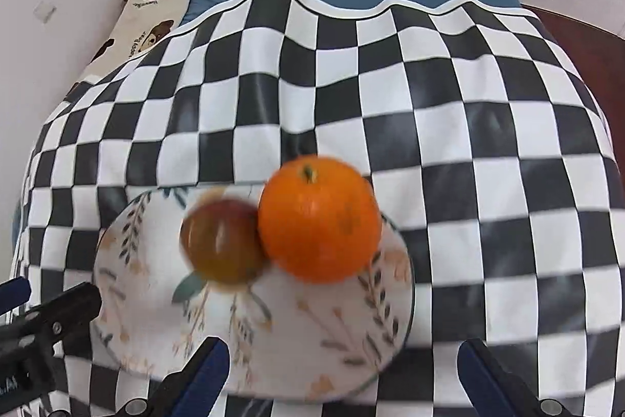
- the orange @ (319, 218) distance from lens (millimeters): 163
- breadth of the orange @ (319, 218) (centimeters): 7.0
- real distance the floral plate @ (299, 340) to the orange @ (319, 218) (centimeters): 10.0
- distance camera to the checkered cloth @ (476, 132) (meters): 0.194
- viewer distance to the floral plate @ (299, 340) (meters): 0.219
